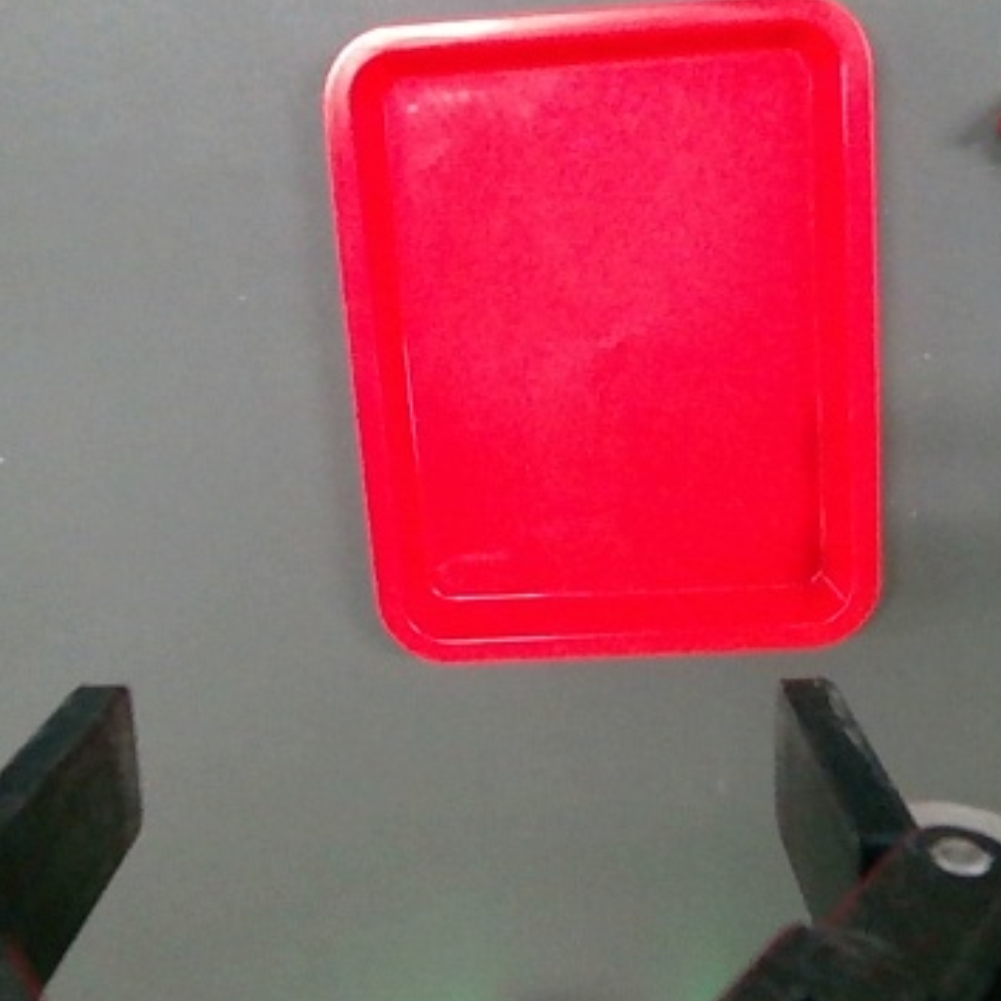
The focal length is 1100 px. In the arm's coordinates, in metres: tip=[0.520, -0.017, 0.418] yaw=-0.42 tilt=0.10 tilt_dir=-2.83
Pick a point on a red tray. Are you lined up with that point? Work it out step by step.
Red tray: pixel (603, 329)
Spot straight below the gripper: (566, 336)
Offset right in the picture ~ 0.019 m
Offset up in the picture ~ 0.004 m
Picture right, in the arm's axes = (cos(yaw), sin(yaw)) = (cos(-0.42), sin(-0.42)) = (0.913, -0.408)
Picture up, in the arm's axes = (-sin(yaw), cos(yaw)) = (0.408, 0.913)
Move = offset right * picture right + offset up * picture up = 0.019 * (0.913, -0.408) + 0.004 * (0.408, 0.913) = (0.019, -0.004) m
Target = tip + move = (0.520, -0.017) + (0.019, -0.004) = (0.539, -0.021) m
Distance to move = sqrt(0.019**2 + (-0.004)**2) = 0.019 m
Lined up (within 0.02 m)? 0.019 < 0.02, so yes
